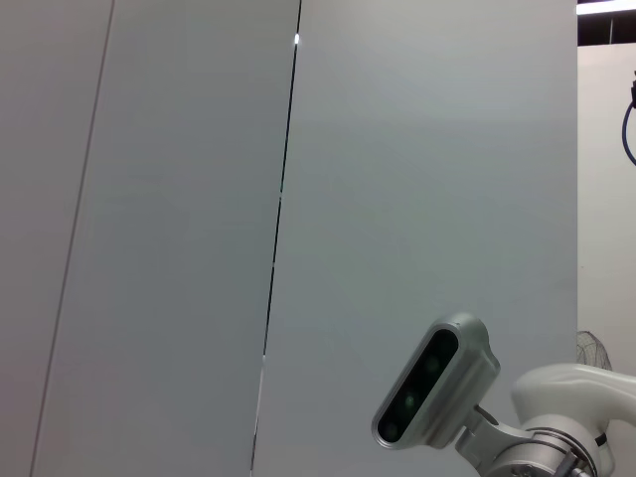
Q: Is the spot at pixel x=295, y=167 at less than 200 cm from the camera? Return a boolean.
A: True
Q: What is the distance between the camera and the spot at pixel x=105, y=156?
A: 53.1 cm.
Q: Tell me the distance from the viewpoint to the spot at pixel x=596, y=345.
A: Its depth is about 219.4 cm.
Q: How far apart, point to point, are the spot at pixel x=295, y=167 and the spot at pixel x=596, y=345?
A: 174.0 cm
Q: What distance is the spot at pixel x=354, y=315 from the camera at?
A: Roughly 81.2 cm.
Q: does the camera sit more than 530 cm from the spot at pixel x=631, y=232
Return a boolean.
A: False
